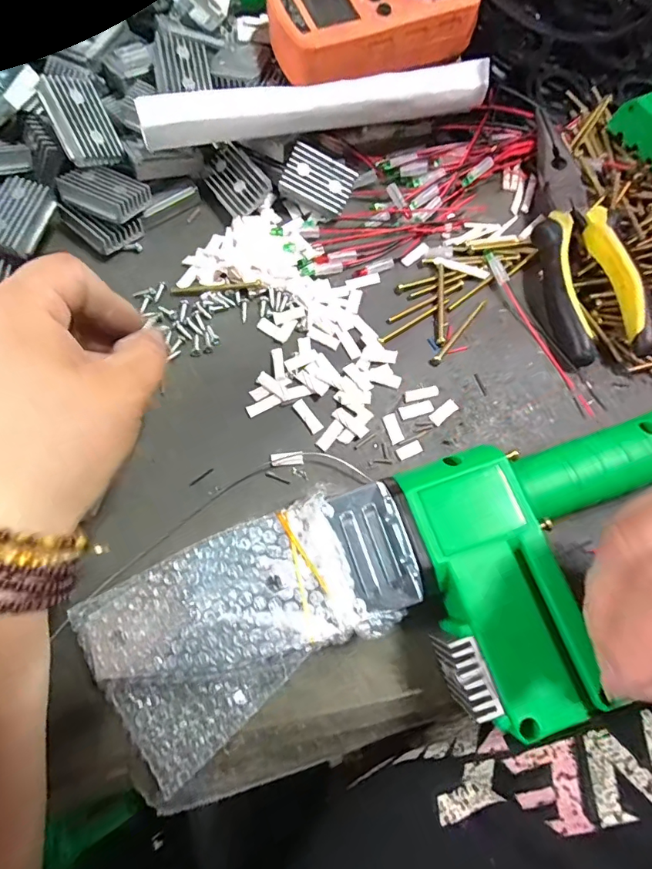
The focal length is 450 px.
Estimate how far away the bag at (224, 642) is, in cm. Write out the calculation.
Endpoints: (110, 703), (409, 538)
Physical span ≈ 15.9 cm
Span in the image = sqrt((409 - 110)^2 + (703 - 538)^2) = 342 px
Distance from the camera = focal length * physical span / span in the image = 450 * 15.9 / 342 = 20.9 cm
